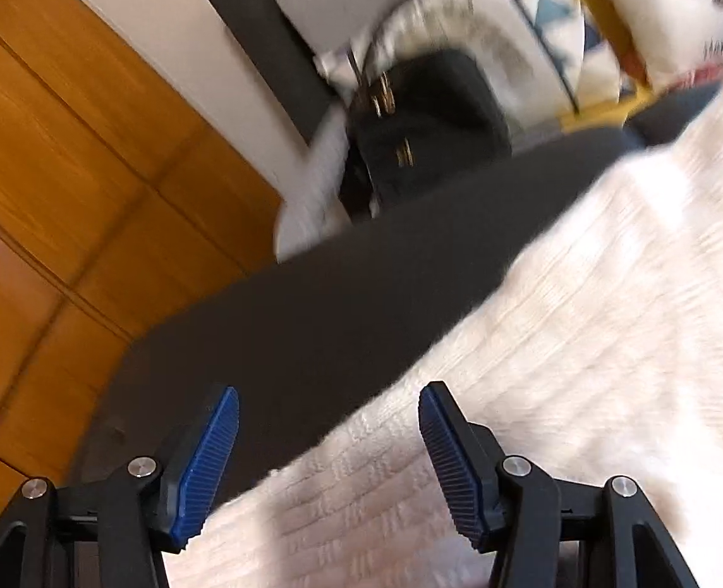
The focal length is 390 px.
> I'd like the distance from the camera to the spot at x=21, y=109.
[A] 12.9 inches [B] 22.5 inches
[B] 22.5 inches
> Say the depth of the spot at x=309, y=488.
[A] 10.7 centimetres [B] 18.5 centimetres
[B] 18.5 centimetres
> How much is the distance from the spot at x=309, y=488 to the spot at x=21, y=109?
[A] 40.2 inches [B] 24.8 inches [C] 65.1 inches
[A] 40.2 inches
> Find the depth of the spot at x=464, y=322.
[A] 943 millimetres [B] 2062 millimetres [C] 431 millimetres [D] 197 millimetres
[D] 197 millimetres
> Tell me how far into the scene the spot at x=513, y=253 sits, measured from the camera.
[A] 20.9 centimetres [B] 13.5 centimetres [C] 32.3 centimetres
[A] 20.9 centimetres
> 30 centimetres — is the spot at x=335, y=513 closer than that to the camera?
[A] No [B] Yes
[B] Yes
